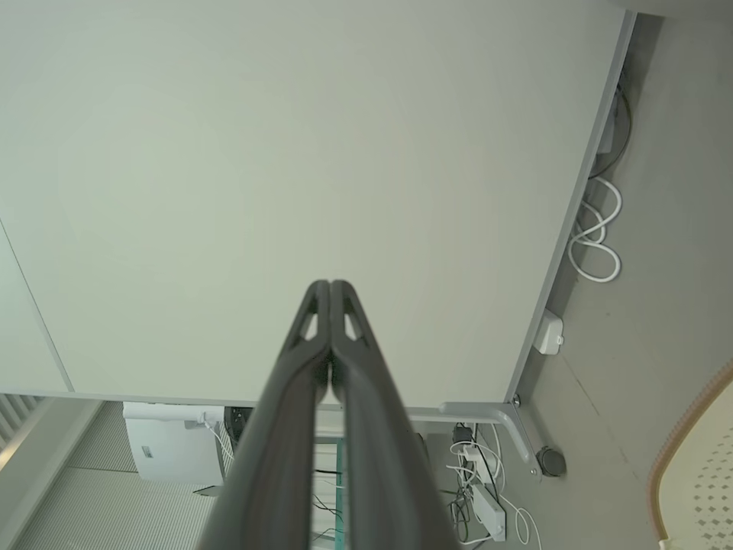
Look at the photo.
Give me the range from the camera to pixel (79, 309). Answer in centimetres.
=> Roughly 79.5 cm from the viewpoint.
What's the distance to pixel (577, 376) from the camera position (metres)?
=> Close to 0.844 m.
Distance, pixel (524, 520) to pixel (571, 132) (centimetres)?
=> Around 102.0 cm, point to point.
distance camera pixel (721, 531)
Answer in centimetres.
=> Pixel (721, 531) sits about 41.5 cm away.
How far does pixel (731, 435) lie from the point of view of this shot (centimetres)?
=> About 39.2 cm from the camera.
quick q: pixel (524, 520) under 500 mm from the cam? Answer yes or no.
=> No
